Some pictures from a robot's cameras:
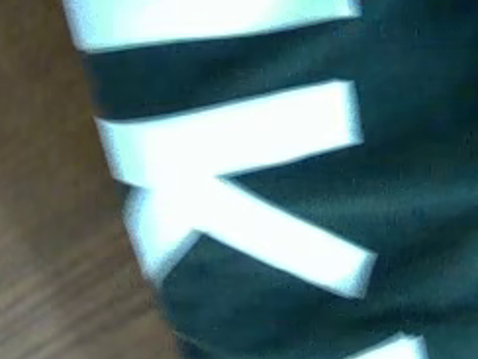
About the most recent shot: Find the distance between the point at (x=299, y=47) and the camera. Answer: 17.8 centimeters
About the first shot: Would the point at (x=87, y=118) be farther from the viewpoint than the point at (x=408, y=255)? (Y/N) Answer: N
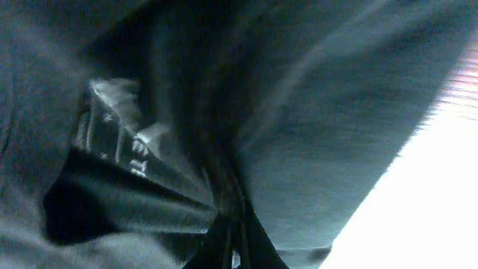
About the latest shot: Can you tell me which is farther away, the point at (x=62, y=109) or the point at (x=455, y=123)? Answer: The point at (x=62, y=109)
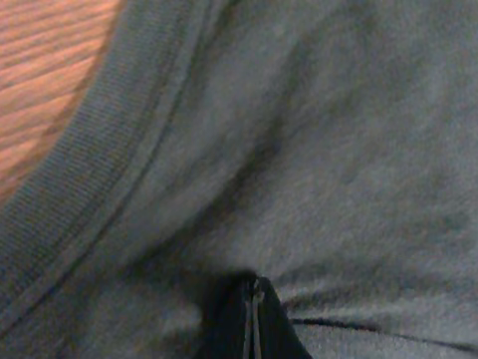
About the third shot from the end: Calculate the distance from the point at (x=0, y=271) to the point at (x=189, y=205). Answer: 5.8 centimeters
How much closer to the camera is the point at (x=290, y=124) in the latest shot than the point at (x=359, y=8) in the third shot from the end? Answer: 7.6 centimeters
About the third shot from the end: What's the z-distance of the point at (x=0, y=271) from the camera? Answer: 17.7 centimeters
